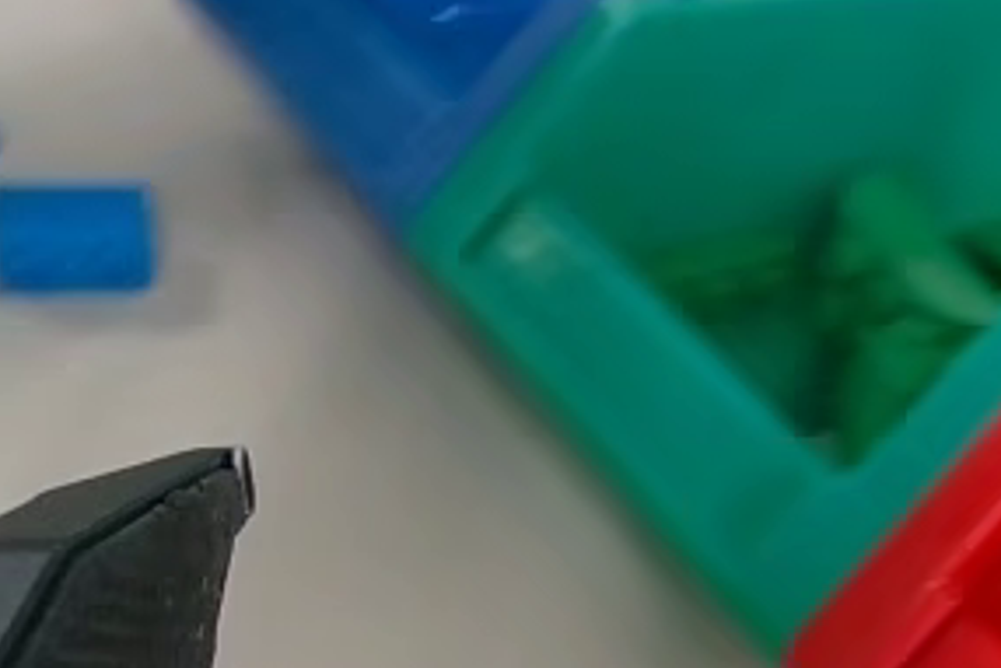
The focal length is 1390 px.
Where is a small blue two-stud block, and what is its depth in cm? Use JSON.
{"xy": [64, 239], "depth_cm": 27.7}
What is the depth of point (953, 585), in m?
0.204
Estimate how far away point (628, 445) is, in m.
0.239
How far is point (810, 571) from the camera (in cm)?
21.6
